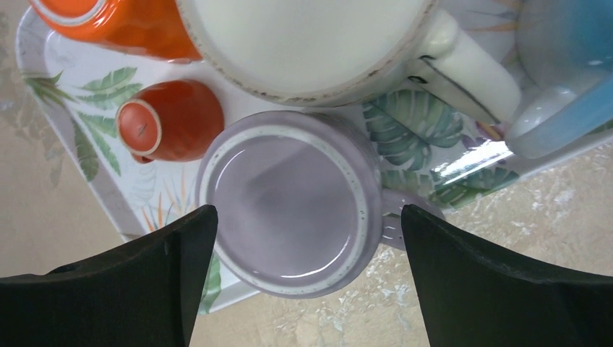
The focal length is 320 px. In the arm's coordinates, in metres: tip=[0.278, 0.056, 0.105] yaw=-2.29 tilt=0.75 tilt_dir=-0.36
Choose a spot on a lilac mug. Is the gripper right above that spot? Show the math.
Lilac mug: pixel (288, 182)
Where the gripper would land: (310, 209)
Offset right in the image ≈ -0.011 m
Offset up in the image ≈ 0.013 m
Image right, in the arm's axes = (cos(yaw), sin(yaw)) = (cos(-2.29), sin(-2.29)) = (-0.659, -0.752)
Image up, in the arm's axes = (-sin(yaw), cos(yaw)) = (0.752, -0.659)
Move = offset right × image right + offset up × image up = -0.011 × (-0.659, -0.752) + 0.013 × (0.752, -0.659) = (0.017, 0.000) m
Goal = tip + move = (0.278, 0.056) + (0.017, 0.000) = (0.295, 0.056) m
Distance to move = √(0.017² + 0.000²) = 0.017 m
Lined up (within 0.02 m)? 0.017 < 0.02, so yes
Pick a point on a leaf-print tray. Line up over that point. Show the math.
Leaf-print tray: pixel (449, 162)
Where the gripper would land: (310, 209)
Offset right in the image ≈ 0.070 m
Offset up in the image ≈ 0.013 m
Image right, in the arm's axes = (cos(yaw), sin(yaw)) = (cos(-2.29), sin(-2.29)) = (-0.659, -0.752)
Image up, in the arm's axes = (-sin(yaw), cos(yaw)) = (0.752, -0.659)
Move = offset right × image right + offset up × image up = 0.070 × (-0.659, -0.752) + 0.013 × (0.752, -0.659) = (-0.036, -0.061) m
Goal = tip + move = (0.278, 0.056) + (-0.036, -0.061) = (0.242, -0.005) m
Distance to move = √((-0.036)² + (-0.061)²) = 0.071 m
Lined up to begin with (within 0.02 m)? 0.071 ≥ 0.02, so no
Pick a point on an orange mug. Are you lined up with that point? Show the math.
Orange mug: pixel (169, 119)
Where the gripper would land: (310, 209)
Offset right in the image ≈ -0.108 m
Offset up in the image ≈ 0.042 m
Image right, in the arm's axes = (cos(yaw), sin(yaw)) = (cos(-2.29), sin(-2.29)) = (-0.659, -0.752)
Image up, in the arm's axes = (-sin(yaw), cos(yaw)) = (0.752, -0.659)
Move = offset right × image right + offset up × image up = -0.108 × (-0.659, -0.752) + 0.042 × (0.752, -0.659) = (0.103, 0.054) m
Goal = tip + move = (0.278, 0.056) + (0.103, 0.054) = (0.381, 0.110) m
Distance to move = √(0.103² + 0.054²) = 0.116 m
Lined up (within 0.02 m)? 0.116 ≥ 0.02, so no
